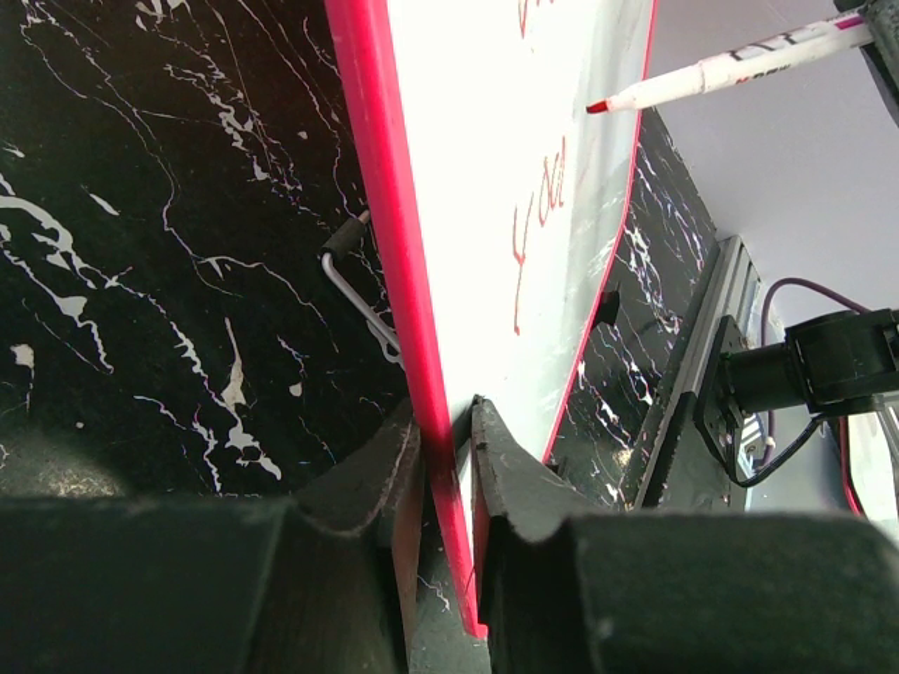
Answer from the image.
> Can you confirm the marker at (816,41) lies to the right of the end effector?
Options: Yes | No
Yes
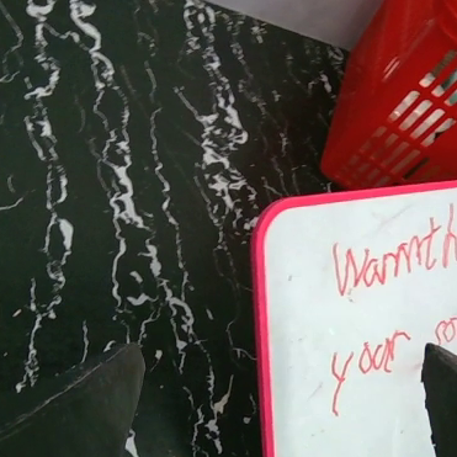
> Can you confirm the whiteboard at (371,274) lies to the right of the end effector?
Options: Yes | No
Yes
